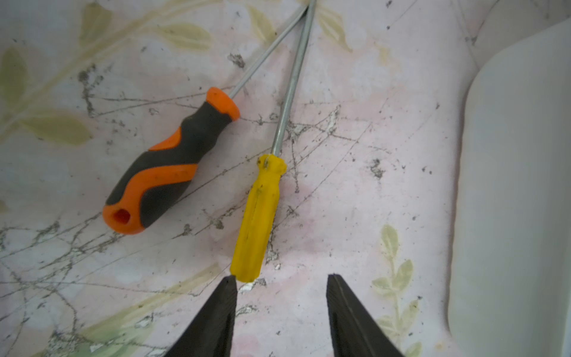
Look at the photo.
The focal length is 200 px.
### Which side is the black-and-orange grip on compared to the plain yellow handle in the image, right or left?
left

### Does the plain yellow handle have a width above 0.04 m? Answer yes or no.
no

